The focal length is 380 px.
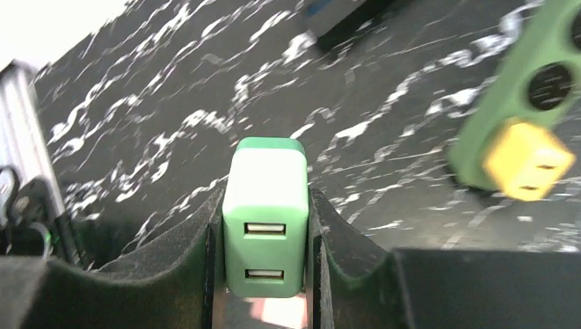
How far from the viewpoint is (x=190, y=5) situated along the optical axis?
1.681ft

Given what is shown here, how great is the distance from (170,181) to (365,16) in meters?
0.288

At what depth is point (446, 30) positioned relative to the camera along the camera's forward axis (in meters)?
0.385

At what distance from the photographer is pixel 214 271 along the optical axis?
10.0cm

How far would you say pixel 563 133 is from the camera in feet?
1.073

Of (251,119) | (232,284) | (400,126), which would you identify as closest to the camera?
(232,284)

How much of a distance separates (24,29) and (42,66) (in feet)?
0.188

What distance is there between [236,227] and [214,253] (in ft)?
0.056

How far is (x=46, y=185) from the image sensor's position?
51.2cm

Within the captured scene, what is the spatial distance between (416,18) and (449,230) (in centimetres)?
22.2

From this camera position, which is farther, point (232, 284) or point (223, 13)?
point (223, 13)

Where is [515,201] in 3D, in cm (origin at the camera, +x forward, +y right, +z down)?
(32.6, 19.3, 3.1)

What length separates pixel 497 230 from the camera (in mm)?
325

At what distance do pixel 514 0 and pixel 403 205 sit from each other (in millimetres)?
233

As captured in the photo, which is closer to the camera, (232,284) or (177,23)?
(232,284)

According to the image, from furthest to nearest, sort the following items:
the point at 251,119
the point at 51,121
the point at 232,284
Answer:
the point at 51,121, the point at 251,119, the point at 232,284

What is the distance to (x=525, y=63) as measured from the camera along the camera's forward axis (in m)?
0.251

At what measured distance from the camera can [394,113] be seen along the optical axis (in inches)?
14.99

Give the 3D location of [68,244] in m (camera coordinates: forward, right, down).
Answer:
(0.472, -0.275, 0.098)

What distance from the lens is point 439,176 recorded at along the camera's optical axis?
0.351 meters

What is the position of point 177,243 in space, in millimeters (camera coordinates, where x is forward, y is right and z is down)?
(89, -26, 18)

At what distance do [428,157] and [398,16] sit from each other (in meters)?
0.162
